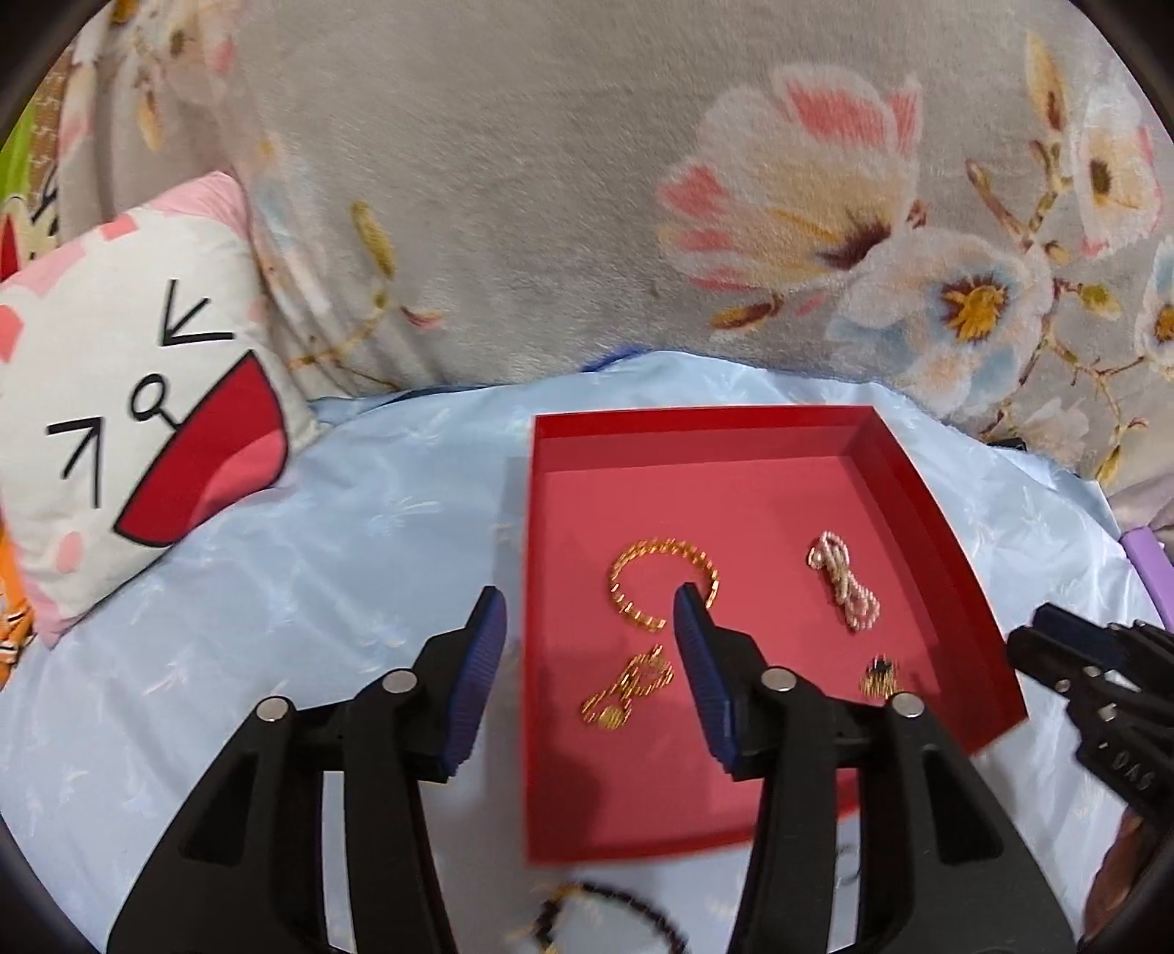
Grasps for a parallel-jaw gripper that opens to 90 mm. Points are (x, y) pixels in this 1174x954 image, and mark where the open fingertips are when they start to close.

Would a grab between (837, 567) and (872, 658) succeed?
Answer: No

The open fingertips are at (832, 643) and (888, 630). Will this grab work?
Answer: No

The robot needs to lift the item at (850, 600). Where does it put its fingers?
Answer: [[811, 591], [870, 576]]

